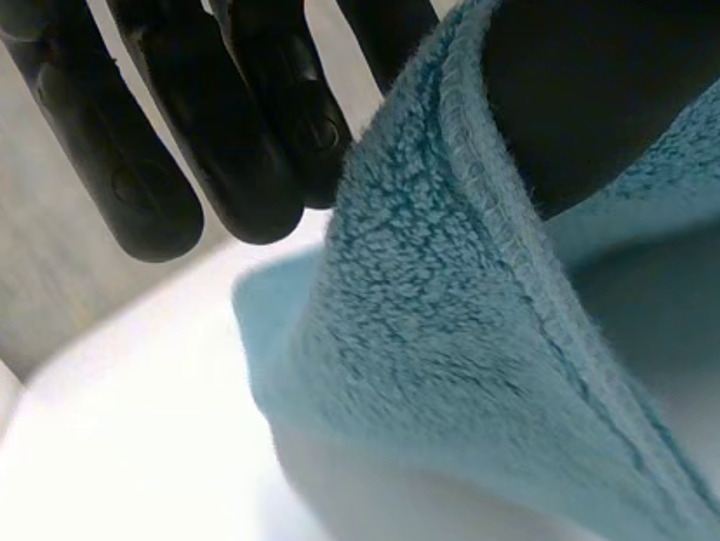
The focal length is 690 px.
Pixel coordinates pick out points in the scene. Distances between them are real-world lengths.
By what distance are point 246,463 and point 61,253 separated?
15.40 inches

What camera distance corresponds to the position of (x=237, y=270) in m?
0.610

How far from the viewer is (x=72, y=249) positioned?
659mm

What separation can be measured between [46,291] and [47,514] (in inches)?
11.65

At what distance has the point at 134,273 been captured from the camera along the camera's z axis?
2.239 ft

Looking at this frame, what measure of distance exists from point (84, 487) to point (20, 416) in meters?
0.206

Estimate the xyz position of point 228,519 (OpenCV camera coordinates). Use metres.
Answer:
(-0.063, 0.120, 0.330)

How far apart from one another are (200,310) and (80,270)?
17.2 centimetres

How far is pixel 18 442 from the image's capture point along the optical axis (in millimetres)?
548

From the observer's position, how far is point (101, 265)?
2.200 ft

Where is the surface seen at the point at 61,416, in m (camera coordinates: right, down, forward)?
(-0.241, 0.118, 0.545)

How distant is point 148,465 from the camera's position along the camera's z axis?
0.416 m

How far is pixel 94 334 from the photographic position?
2.196 feet

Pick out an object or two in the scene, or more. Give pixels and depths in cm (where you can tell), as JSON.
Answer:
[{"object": "white table", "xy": [129, 520], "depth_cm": 37.3}, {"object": "towel", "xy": [479, 331]}]

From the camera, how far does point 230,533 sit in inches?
12.60
